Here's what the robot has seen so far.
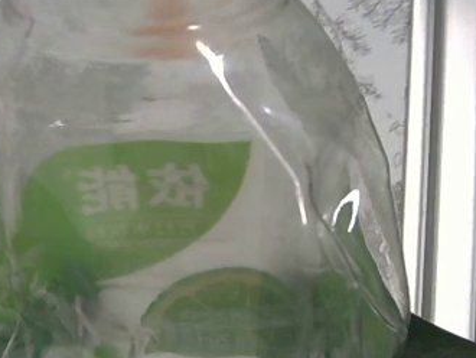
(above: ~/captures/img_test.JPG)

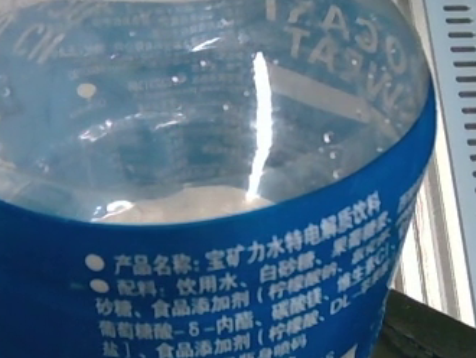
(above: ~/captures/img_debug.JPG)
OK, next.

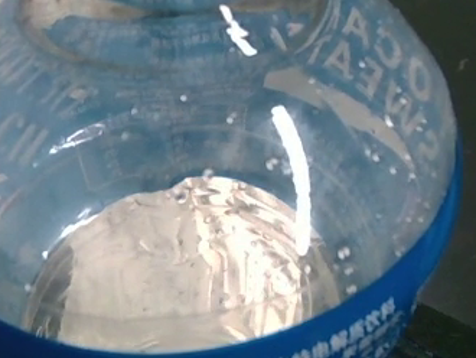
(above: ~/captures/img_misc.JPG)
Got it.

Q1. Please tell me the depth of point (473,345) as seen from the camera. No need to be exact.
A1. 3 in

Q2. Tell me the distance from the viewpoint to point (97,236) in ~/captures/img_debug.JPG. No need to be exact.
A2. 2 in

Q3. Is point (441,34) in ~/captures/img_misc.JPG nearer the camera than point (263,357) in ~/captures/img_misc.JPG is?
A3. no

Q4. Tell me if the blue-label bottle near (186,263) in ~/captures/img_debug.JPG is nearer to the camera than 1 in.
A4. no

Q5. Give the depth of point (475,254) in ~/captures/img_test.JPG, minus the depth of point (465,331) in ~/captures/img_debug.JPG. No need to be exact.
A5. 9 in

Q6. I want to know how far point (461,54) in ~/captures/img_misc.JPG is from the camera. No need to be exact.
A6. 19 in

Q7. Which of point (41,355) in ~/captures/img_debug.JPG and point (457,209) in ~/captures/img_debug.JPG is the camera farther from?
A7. point (457,209) in ~/captures/img_debug.JPG

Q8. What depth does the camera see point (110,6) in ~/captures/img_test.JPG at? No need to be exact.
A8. 13 in

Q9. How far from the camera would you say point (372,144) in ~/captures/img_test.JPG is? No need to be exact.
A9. 13 in

